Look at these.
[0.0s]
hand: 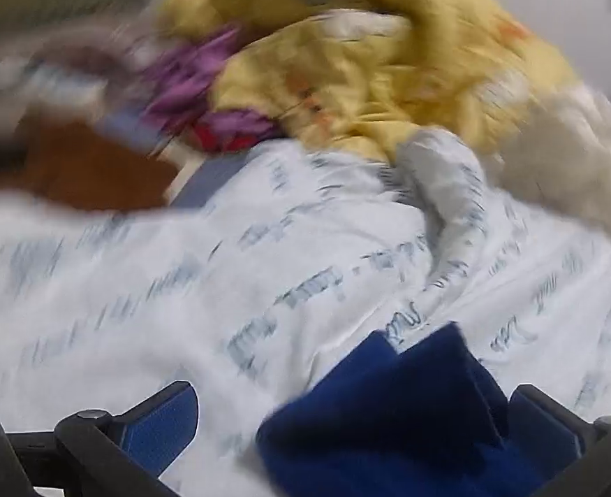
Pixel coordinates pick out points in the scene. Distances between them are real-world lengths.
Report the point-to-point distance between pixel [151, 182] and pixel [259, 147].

The real-world distance between pixel [151, 182] and pixel [259, 147] is approximately 0.114 metres.

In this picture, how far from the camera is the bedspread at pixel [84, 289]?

Measured from the camera, the bedspread at pixel [84, 289] is 0.252 metres away.

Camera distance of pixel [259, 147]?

Pixel [259, 147] has a depth from the camera of 0.458 metres.

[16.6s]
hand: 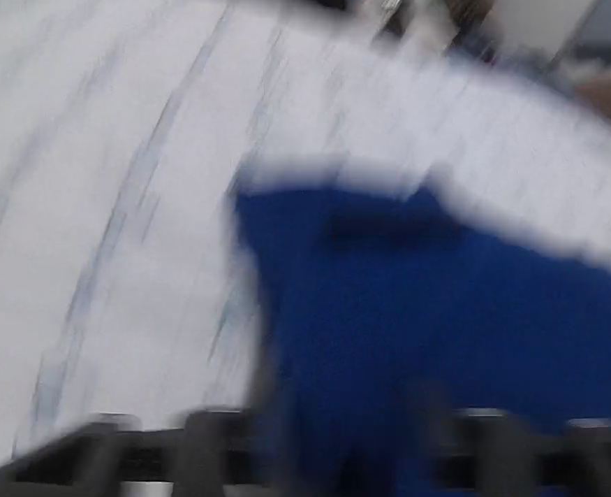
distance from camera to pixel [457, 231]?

The estimated depth of pixel [457, 231] from the camera is 0.350 metres.

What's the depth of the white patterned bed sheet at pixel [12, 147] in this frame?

Seen from the camera, the white patterned bed sheet at pixel [12, 147] lies at a depth of 0.272 metres.

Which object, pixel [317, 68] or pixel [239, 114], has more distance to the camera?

Comparing how far pixel [317, 68] and pixel [239, 114] are from the camera, the farther is pixel [317, 68].

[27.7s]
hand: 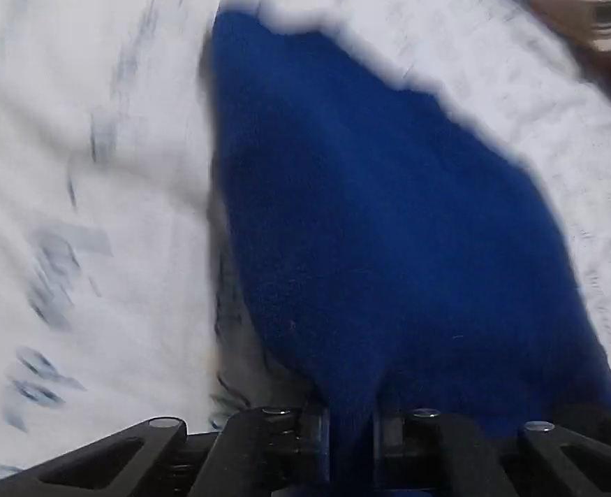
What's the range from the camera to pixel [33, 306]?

Relative to the camera, pixel [33, 306] sits at a depth of 0.147 metres.

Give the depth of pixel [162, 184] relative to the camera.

In this image, the depth of pixel [162, 184] is roughly 0.200 metres.

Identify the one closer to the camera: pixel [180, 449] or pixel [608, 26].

Of pixel [180, 449] and pixel [608, 26], the lower depth value goes to pixel [180, 449].

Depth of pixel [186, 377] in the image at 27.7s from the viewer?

The camera sees pixel [186, 377] in the image at 27.7s at a depth of 0.164 metres.

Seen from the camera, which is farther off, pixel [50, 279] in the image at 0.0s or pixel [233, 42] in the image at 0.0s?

Comparing pixel [233, 42] in the image at 0.0s and pixel [50, 279] in the image at 0.0s, the more distant object is pixel [233, 42] in the image at 0.0s.

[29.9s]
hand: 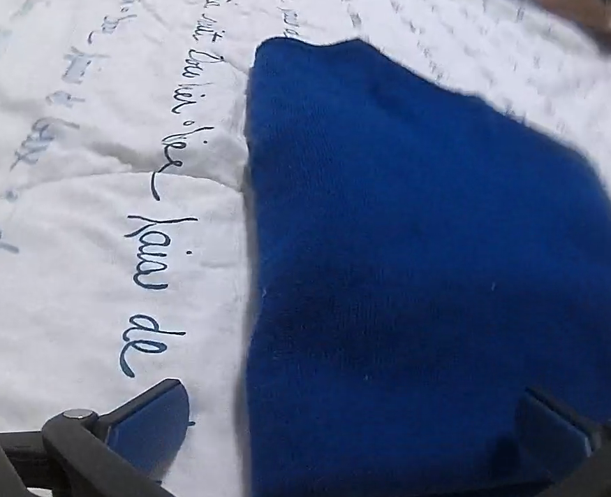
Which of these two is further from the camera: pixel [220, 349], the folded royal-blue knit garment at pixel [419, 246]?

Between pixel [220, 349] and the folded royal-blue knit garment at pixel [419, 246], the greater distance from the camera belongs to the folded royal-blue knit garment at pixel [419, 246].

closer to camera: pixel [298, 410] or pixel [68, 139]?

Looking at pixel [298, 410] and pixel [68, 139], what sits nearer the lens is pixel [298, 410].

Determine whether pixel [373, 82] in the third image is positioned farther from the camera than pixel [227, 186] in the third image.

Yes

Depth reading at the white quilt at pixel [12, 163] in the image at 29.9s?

The white quilt at pixel [12, 163] in the image at 29.9s sits 0.203 metres from the camera.

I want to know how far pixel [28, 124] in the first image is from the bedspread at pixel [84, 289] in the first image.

The actual distance between pixel [28, 124] in the first image and the bedspread at pixel [84, 289] in the first image is close to 0.281 metres.

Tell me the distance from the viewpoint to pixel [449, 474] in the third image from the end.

Pixel [449, 474] in the third image from the end has a depth from the camera of 0.086 metres.

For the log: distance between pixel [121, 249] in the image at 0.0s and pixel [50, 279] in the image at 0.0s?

Pixel [50, 279] in the image at 0.0s lies at a distance from pixel [121, 249] in the image at 0.0s of about 0.052 metres.

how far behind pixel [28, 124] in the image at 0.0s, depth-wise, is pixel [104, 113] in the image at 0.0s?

Compared with pixel [28, 124] in the image at 0.0s, pixel [104, 113] in the image at 0.0s is farther from the lens by 0.076 metres.

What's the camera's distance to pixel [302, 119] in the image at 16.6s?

The estimated depth of pixel [302, 119] in the image at 16.6s from the camera is 0.429 metres.

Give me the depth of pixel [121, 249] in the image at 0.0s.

The depth at pixel [121, 249] in the image at 0.0s is 0.288 metres.

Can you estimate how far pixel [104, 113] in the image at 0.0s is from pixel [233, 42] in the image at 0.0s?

The actual distance between pixel [233, 42] in the image at 0.0s and pixel [104, 113] in the image at 0.0s is close to 0.197 metres.

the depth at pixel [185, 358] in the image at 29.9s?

By my estimate, pixel [185, 358] in the image at 29.9s is 0.167 metres from the camera.

